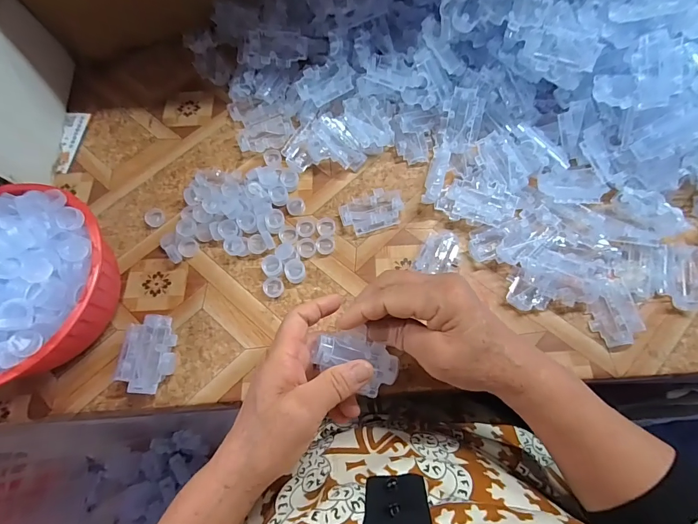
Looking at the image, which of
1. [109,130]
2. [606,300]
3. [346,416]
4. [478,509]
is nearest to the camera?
[478,509]

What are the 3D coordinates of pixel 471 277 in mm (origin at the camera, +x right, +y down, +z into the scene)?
(127, 16, 376)

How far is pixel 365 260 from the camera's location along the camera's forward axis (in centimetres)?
39.0

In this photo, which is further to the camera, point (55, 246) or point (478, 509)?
point (55, 246)

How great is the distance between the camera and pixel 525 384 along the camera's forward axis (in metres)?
0.253

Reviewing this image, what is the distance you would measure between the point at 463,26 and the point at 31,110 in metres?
0.485

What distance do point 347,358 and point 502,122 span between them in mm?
320

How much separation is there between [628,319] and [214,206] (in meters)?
0.432

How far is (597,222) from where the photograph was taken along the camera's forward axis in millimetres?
373

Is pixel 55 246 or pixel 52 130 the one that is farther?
pixel 52 130

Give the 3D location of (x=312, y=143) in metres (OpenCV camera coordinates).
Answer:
(-0.042, -0.136, 0.419)

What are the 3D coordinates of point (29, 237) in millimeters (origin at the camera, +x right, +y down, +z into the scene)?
(-263, -20, 307)

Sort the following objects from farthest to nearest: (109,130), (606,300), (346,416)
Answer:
(109,130) > (606,300) > (346,416)

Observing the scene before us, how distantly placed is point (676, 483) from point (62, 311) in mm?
508

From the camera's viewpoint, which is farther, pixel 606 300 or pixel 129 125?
pixel 129 125

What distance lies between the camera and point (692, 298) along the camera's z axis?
13.69 inches

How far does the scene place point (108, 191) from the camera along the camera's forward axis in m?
0.435

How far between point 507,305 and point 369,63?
12.11 inches

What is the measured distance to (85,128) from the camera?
472 millimetres

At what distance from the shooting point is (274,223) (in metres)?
0.399

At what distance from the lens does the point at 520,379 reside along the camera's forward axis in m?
0.252

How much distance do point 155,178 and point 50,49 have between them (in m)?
0.213

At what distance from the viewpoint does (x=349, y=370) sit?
276 millimetres
